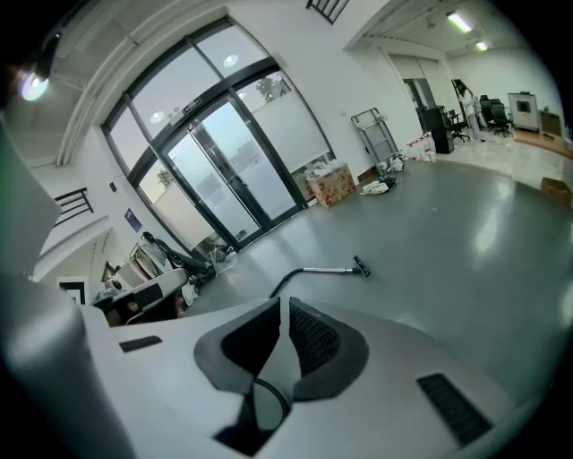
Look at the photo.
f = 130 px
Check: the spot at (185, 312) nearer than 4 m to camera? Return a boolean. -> True
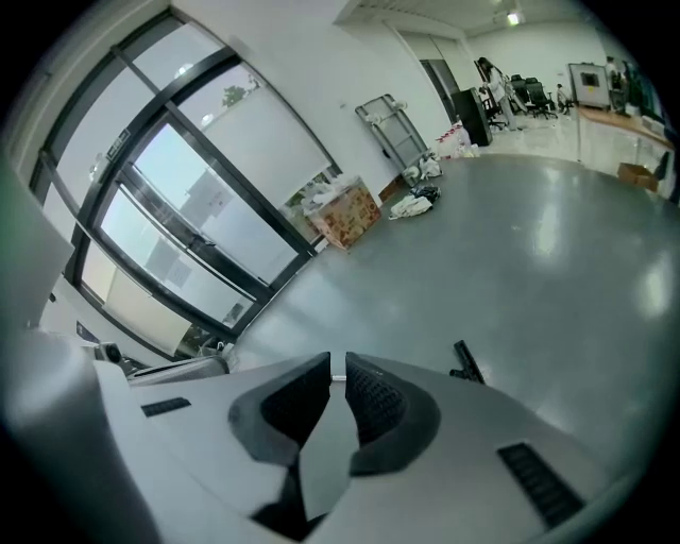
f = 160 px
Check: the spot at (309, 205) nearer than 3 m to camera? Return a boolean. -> True
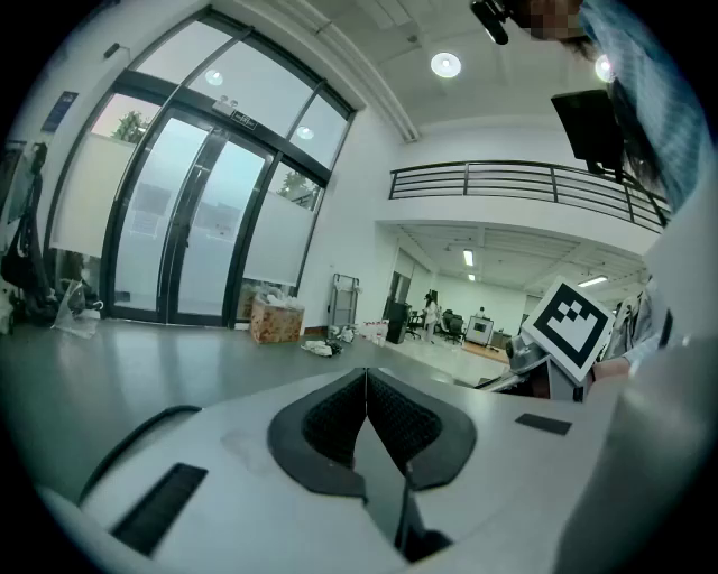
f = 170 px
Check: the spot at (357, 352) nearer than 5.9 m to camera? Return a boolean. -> True
